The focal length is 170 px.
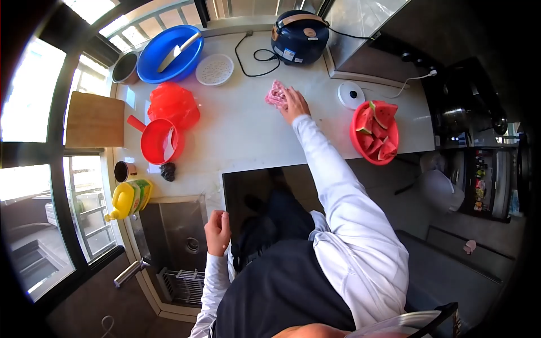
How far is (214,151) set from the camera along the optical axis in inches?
27.83

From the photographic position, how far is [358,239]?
0.825ft

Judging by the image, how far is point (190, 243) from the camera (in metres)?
0.935

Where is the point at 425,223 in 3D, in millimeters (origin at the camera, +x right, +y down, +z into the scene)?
(2011, 630, 1413)

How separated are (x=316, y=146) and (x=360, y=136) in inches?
12.22

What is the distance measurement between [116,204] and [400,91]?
1450 mm

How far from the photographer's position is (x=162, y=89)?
47.1cm

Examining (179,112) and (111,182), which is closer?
(179,112)

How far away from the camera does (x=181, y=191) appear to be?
68.0 cm

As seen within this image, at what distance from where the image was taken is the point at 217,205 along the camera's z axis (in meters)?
0.687

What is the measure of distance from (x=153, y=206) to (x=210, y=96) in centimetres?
68.2

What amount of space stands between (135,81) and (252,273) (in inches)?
40.73

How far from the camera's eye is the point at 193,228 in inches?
37.72

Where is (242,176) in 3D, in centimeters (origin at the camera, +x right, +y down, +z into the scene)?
(-20.0, 2.9, 151.1)

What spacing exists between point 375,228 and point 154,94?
71.6cm

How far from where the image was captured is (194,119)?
0.642 m

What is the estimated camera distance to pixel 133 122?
1.720ft

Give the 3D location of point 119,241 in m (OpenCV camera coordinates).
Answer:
(-0.780, 0.363, 0.619)

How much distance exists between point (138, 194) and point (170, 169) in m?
0.170
